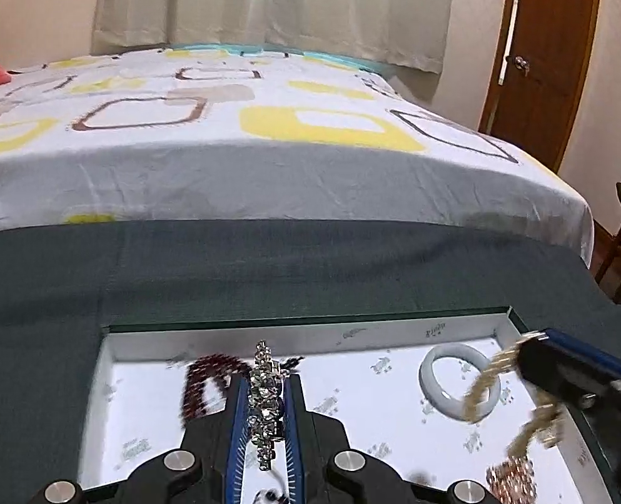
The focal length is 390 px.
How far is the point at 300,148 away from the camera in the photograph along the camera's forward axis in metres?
0.457

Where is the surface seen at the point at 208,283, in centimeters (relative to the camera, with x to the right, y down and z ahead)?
(-9.3, 2.9, 34.3)

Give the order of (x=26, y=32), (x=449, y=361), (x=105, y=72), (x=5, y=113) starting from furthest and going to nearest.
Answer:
(x=26, y=32)
(x=105, y=72)
(x=5, y=113)
(x=449, y=361)

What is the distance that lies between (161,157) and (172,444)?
339 mm

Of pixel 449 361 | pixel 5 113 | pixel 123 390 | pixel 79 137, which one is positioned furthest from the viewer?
pixel 5 113

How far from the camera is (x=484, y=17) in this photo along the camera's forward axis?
1652 mm

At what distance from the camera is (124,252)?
36.5 centimetres

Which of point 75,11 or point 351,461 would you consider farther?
point 75,11

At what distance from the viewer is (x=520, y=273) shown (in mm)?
448

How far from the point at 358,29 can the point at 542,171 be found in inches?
50.43

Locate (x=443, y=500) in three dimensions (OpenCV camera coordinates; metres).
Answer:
(0.029, 0.050, 0.065)

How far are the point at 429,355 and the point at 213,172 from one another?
0.315 m

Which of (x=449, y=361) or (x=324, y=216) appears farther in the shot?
(x=324, y=216)

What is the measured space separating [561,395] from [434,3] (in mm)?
1993

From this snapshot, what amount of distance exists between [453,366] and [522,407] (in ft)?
0.226

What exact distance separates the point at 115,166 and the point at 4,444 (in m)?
0.344

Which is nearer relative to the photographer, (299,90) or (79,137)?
(79,137)

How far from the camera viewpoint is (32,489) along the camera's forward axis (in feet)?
0.476

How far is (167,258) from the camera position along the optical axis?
1.198 ft

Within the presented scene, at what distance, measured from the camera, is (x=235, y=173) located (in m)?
0.448

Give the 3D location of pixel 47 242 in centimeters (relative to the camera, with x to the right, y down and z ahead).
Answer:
(-29.3, -1.8, 36.2)

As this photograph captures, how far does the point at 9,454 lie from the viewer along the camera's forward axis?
15.7 cm

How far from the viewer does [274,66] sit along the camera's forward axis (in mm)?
1175
